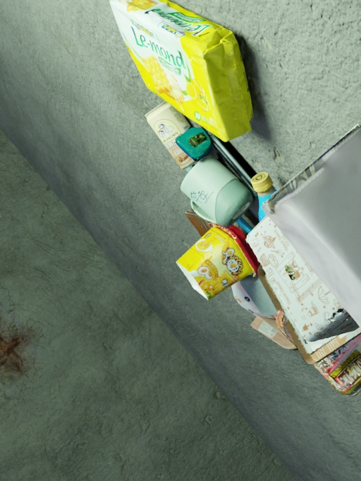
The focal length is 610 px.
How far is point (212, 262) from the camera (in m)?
1.115
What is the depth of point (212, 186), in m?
1.038
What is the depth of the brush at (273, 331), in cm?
137.2
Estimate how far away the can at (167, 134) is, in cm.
108.2
